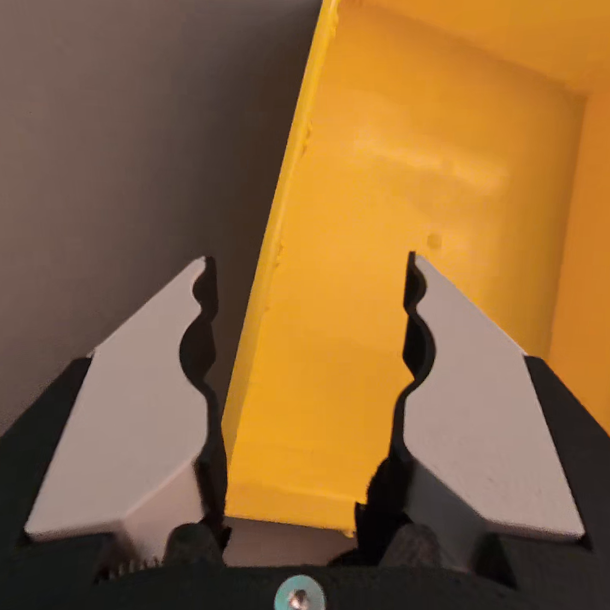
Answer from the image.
Question: What's the range from the camera to the spot at 128,380 (millimeters)? Digits only.
Answer: 87

Question: Estimate how far the spot at 95,461 lies from the spot at 74,446 in the physical scene. Measure in millimeters. Digits only.
Answer: 6

Question: How much distance separates the camera from the spot at 74,446 (millimeters)? Digits only.
Answer: 75

